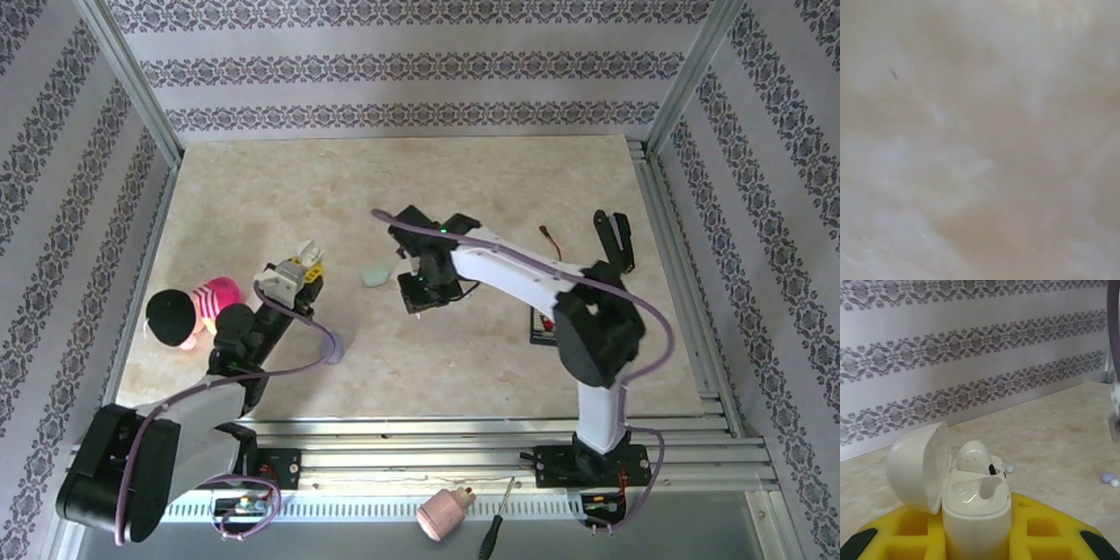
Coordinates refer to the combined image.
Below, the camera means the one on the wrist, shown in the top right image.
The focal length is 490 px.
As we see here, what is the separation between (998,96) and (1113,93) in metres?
0.036

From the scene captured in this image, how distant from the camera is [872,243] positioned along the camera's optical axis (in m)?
0.184

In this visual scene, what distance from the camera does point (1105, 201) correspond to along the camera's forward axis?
0.152 meters

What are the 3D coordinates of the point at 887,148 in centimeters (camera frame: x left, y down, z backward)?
(3.1, 0.3, -17.2)

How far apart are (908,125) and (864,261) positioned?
5.8 centimetres

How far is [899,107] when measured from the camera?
0.546 feet

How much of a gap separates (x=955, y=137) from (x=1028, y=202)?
0.032m

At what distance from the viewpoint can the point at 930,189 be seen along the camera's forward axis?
171 mm

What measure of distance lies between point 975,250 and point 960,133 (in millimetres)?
42

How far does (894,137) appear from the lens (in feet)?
0.557

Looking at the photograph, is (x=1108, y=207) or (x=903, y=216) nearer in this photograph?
(x=1108, y=207)

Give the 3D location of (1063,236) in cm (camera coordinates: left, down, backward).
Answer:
(-2.8, 3.2, -15.9)

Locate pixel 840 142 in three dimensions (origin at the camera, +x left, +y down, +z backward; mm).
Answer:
(47, 1, -177)

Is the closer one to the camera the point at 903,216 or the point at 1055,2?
the point at 1055,2

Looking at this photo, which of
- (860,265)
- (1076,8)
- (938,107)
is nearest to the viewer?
(1076,8)

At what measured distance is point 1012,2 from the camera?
0.147 m

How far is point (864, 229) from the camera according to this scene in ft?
0.601

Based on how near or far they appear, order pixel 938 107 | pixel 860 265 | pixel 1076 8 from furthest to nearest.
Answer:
pixel 860 265 → pixel 938 107 → pixel 1076 8

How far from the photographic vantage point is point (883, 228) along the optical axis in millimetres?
180

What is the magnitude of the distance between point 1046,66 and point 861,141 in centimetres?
7.0

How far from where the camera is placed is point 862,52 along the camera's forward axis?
166 mm

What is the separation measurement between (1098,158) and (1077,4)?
0.046 metres

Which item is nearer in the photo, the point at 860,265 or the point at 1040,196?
the point at 1040,196
